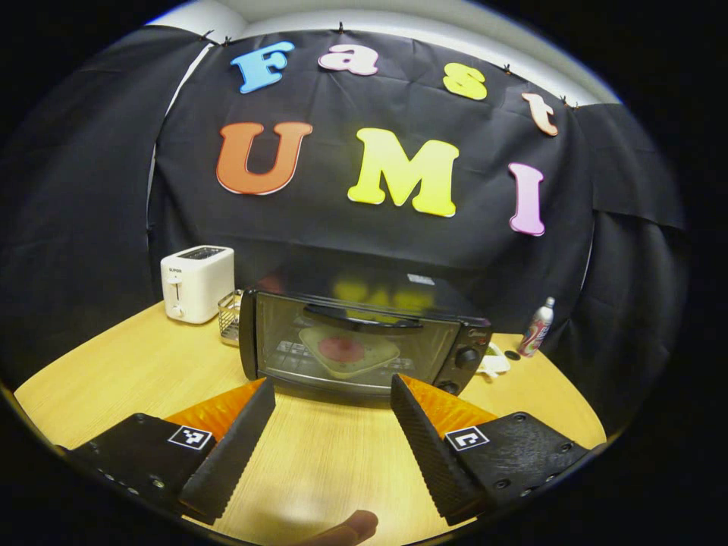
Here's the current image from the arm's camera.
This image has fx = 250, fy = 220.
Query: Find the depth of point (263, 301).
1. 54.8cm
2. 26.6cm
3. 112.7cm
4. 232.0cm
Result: 2. 26.6cm
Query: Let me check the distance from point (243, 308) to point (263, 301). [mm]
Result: 29mm
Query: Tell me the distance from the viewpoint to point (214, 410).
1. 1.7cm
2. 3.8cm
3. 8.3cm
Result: 3. 8.3cm
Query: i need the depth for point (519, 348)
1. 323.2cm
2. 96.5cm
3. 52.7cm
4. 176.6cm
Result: 3. 52.7cm
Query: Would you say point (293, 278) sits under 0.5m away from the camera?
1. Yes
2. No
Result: 1. Yes
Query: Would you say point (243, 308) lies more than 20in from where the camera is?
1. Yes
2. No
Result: 2. No
